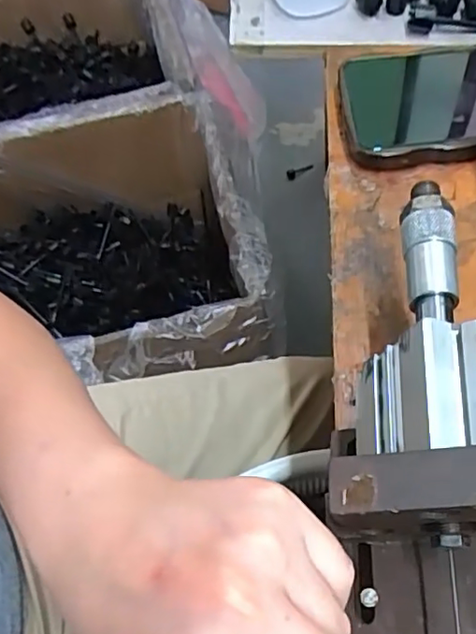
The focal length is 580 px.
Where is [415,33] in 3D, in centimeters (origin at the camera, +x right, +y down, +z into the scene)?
(12.3, -18.3, 41.9)

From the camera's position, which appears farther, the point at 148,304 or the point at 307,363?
the point at 148,304

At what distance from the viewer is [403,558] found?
0.23m

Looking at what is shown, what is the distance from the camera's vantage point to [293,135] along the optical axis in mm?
1372

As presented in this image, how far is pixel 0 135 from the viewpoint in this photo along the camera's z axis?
79.5 cm

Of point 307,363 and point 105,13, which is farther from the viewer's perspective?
point 105,13

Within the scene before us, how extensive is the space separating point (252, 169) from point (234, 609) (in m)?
0.76

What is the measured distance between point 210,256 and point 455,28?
1.870 ft

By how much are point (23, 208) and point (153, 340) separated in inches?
13.63

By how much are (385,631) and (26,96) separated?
0.96 metres

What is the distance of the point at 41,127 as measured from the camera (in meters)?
0.80

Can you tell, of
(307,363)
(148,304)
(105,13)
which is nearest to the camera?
(307,363)

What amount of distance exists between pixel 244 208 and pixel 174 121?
0.581ft

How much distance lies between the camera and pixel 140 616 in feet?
0.49

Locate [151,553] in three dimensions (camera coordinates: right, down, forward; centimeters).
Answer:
(-2.5, 7.0, 16.4)

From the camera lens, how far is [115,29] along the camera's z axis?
41.10 inches

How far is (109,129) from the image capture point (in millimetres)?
813

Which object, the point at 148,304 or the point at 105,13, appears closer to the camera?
the point at 148,304

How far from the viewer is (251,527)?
0.16 m

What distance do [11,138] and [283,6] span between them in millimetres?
463

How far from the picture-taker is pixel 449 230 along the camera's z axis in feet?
0.82

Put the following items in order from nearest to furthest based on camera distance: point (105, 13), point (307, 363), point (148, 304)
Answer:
1. point (307, 363)
2. point (148, 304)
3. point (105, 13)

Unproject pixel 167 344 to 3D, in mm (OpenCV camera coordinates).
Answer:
(-69, 37, 634)
